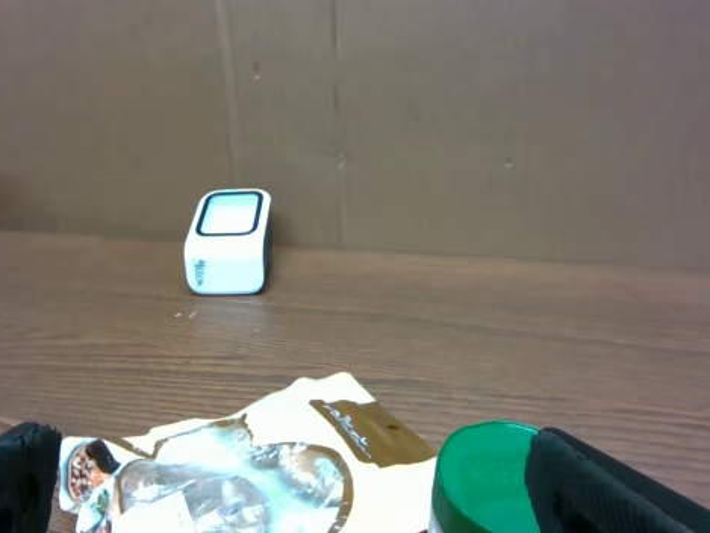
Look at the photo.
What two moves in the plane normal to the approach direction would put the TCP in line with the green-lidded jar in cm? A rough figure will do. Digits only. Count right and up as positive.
[8, -10]
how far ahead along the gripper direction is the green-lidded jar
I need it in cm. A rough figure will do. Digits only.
7
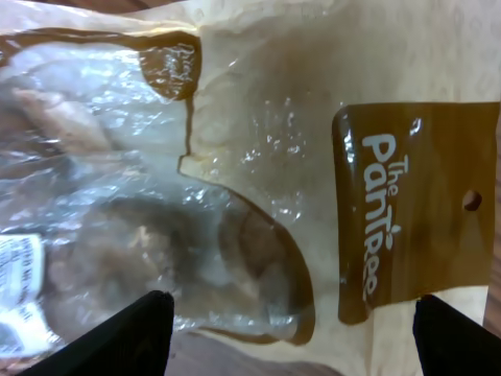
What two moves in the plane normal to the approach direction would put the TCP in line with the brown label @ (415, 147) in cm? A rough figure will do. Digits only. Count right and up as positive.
[4, 4]
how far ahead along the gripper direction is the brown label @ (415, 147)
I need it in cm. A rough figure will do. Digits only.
3
